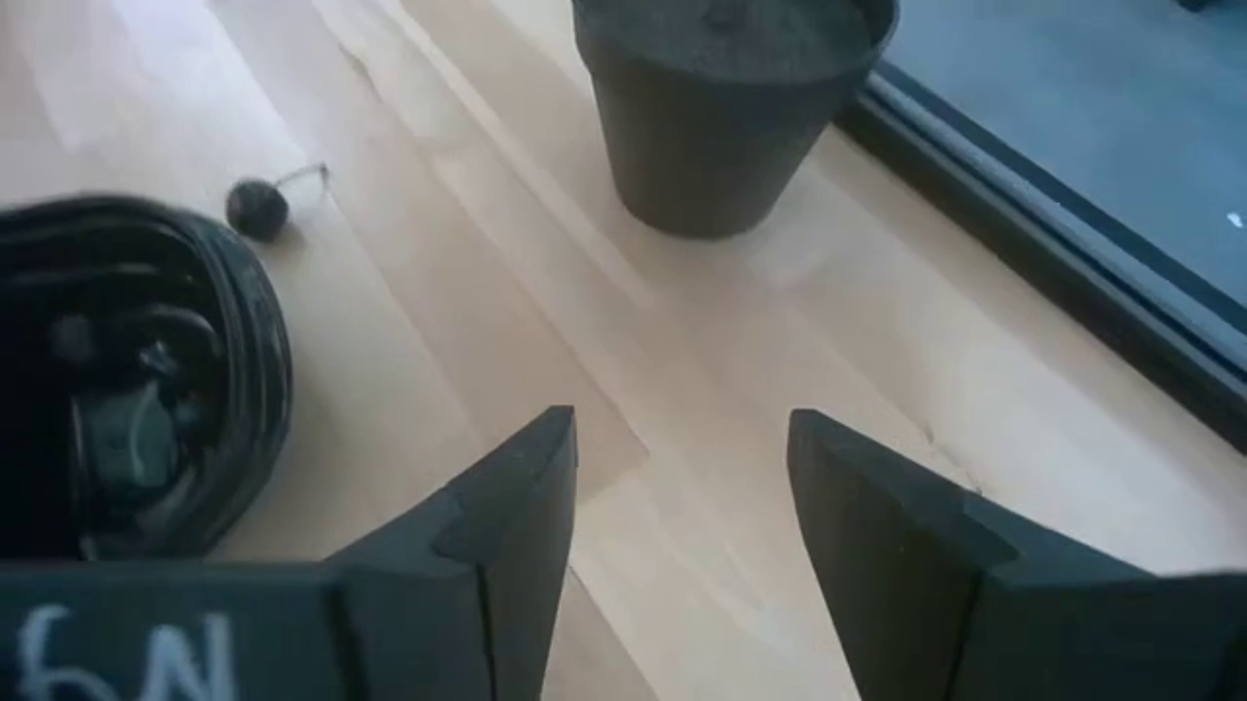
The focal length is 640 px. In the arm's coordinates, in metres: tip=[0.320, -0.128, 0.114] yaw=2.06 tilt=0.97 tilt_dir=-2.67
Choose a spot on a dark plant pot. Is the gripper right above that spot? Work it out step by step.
Dark plant pot: at (721, 98)
Spot straight below the gripper: (646, 621)
Gap right in the picture ≈ 0.022 m
Gap up in the picture ≈ 0.143 m
Picture right, in the arm's axes = (cos(yaw), sin(yaw)) = (cos(2.06), sin(2.06)) = (-0.470, 0.883)
Picture up, in the arm's axes = (-sin(yaw), cos(yaw)) = (-0.883, -0.470)
Move = gap right × picture right + gap up × picture up = 0.022 × (-0.470, 0.883) + 0.143 × (-0.883, -0.470) = (-0.137, -0.048) m
Target = tip + move = (0.320, -0.128) + (-0.137, -0.048) = (0.183, -0.176) m
Length of the move = √((-0.137)² + (-0.048)²) = 0.145 m
Lined up (within 0.02 m)? 0.145 ≥ 0.02, so no
